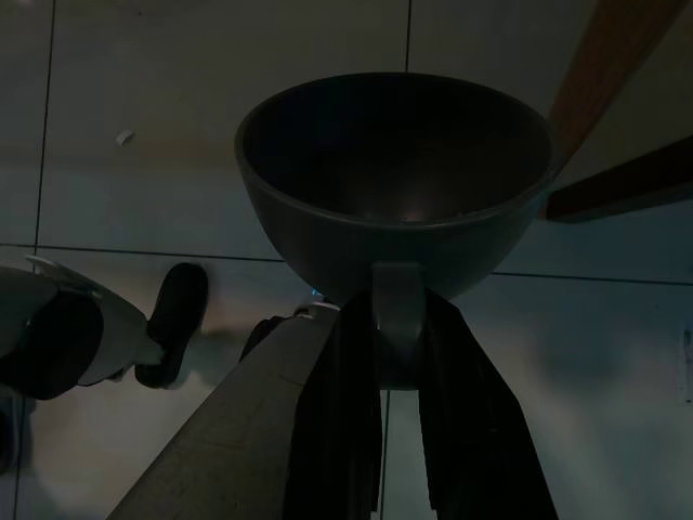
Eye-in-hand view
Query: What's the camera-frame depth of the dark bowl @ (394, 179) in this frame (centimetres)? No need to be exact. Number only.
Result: 19
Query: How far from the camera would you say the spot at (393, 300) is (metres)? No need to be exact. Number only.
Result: 0.09
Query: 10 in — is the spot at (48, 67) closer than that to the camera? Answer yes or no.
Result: No.
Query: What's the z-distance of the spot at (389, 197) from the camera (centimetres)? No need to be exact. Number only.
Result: 19
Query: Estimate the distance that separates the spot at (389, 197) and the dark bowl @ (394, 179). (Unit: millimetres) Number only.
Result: 8
